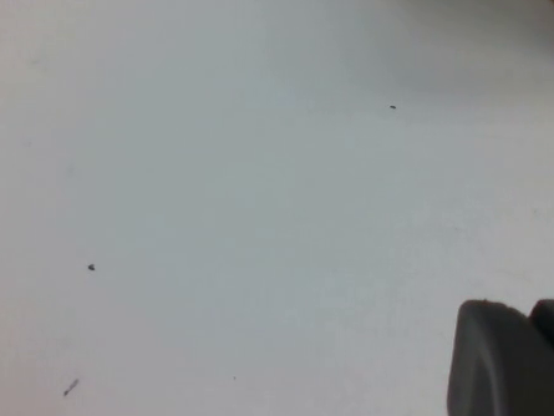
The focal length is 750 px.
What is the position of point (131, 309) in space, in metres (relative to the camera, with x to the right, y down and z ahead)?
(-0.051, 0.036, 0.262)

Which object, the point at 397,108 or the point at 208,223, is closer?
the point at 208,223

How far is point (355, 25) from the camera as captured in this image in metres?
0.418

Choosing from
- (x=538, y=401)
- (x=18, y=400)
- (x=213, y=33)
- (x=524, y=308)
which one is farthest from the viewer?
(x=213, y=33)

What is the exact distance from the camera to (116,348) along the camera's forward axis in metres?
0.249

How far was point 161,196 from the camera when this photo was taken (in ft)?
1.001

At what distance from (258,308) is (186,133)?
10.3 cm

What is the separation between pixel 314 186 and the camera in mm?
318

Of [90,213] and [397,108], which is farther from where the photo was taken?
[397,108]

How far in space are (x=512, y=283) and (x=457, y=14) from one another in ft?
0.668

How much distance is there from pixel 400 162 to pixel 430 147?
1.9 centimetres

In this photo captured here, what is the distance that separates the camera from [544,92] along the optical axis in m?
0.384

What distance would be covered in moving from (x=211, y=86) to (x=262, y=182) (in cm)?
7.3

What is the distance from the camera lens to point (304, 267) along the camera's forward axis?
284mm

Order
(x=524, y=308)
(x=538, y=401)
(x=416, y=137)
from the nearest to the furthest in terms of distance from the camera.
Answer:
(x=538, y=401)
(x=524, y=308)
(x=416, y=137)

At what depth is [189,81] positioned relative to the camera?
14.40 inches

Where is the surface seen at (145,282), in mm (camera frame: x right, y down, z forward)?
(-48, 27, 271)

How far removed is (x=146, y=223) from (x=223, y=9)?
0.174 m

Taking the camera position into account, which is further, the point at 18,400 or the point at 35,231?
the point at 35,231

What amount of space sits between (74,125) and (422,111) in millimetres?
163

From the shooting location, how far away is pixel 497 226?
311 millimetres

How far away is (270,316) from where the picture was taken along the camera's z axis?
0.265 m

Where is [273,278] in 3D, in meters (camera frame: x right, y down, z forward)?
(-0.001, 0.026, 0.279)
